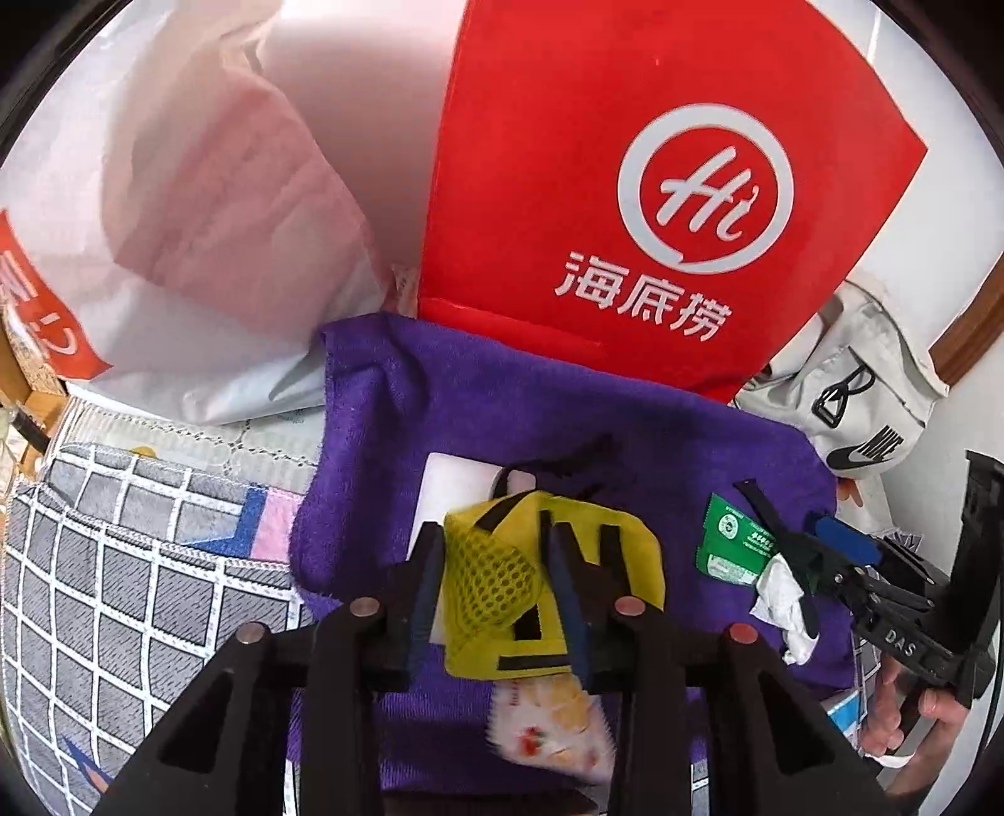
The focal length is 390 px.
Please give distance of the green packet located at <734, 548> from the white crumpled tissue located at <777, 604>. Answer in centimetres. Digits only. 5.2
